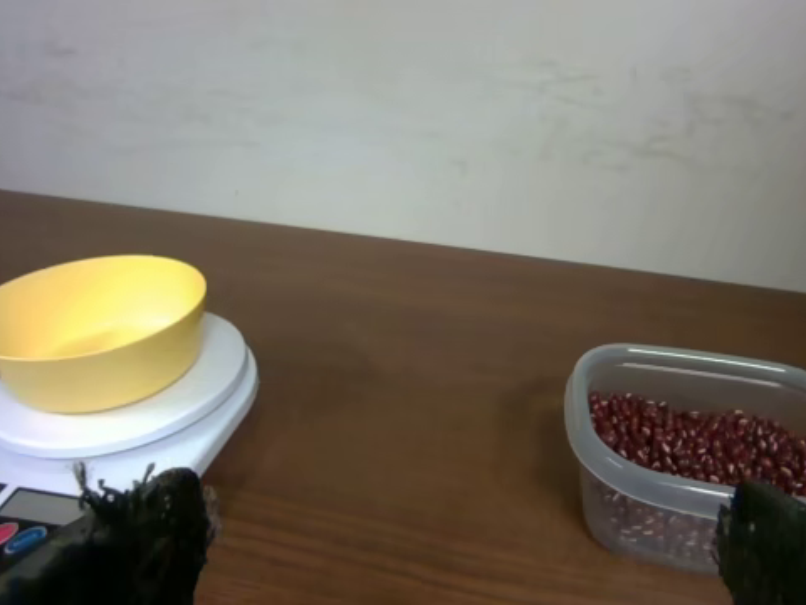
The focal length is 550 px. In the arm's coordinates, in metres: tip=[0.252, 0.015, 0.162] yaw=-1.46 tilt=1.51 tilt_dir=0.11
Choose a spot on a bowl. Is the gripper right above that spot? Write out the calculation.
Bowl: pixel (81, 333)
Spot straight below the gripper: below the image
Offset right in the image: about -0.248 m
Offset up in the image: about 0.231 m
Image right, in the arm's axes = (cos(yaw), sin(yaw)) = (cos(-1.46), sin(-1.46)) = (0.111, -0.994)
Image up, in the arm's axes = (-sin(yaw), cos(yaw)) = (0.994, 0.111)
Move = offset right * image right + offset up * image up = -0.248 * (0.111, -0.994) + 0.231 * (0.994, 0.111) = (0.202, 0.272) m
Goal = tip + move = (0.252, 0.015) + (0.202, 0.272) = (0.454, 0.287) m
Distance to move = sqrt(0.202^2 + 0.272^2) = 0.339 m
Lined up (within 0.02 m)? 0.339 >= 0.02, so no
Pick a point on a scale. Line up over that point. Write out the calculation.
Scale: pixel (10, 446)
Spot straight below the gripper: below the image
Offset right in the image: about -0.232 m
Offset up in the image: about 0.143 m
Image right, in the arm's axes = (cos(yaw), sin(yaw)) = (cos(-1.46), sin(-1.46)) = (0.111, -0.994)
Image up, in the arm's axes = (-sin(yaw), cos(yaw)) = (0.994, 0.111)
Move = offset right * image right + offset up * image up = -0.232 * (0.111, -0.994) + 0.143 * (0.994, 0.111) = (0.116, 0.246) m
Goal = tip + move = (0.252, 0.015) + (0.116, 0.246) = (0.368, 0.261) m
Distance to move = sqrt(0.116^2 + 0.246^2) = 0.272 m
Lined up already (within 0.02 m)? 0.272 >= 0.02, so no
